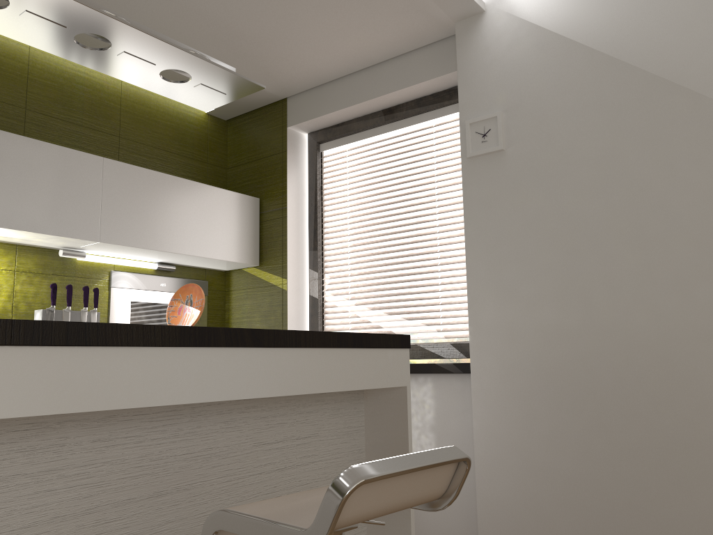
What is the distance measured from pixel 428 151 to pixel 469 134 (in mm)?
543

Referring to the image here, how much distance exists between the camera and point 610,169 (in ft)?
8.19

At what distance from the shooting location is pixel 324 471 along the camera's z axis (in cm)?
223

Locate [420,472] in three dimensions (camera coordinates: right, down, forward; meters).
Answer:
(0.13, 0.41, 1.24)

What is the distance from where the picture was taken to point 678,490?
7.31ft

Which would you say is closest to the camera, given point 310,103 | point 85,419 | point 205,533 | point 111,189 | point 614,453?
point 205,533

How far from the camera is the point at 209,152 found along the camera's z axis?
13.3 feet

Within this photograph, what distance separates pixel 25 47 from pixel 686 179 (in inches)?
124

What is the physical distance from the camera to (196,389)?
1.58m

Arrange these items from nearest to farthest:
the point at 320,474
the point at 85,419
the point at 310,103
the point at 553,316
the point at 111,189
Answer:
1. the point at 85,419
2. the point at 320,474
3. the point at 553,316
4. the point at 111,189
5. the point at 310,103

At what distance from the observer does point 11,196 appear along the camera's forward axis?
2704 millimetres

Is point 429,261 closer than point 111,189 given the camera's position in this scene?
No

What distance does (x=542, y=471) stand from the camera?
254 cm

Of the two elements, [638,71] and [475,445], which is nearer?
[638,71]

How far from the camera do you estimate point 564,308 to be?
2.55 meters

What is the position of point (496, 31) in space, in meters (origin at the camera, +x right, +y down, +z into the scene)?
(0.65, -1.10, 2.89)

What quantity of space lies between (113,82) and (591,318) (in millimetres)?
2863

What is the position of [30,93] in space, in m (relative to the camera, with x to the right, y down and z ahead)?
(-1.66, -0.89, 3.16)

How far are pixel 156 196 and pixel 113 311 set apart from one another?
680 mm

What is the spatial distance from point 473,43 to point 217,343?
205cm

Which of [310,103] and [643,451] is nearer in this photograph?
[643,451]

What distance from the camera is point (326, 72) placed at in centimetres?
353

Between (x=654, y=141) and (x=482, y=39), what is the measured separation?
97 centimetres
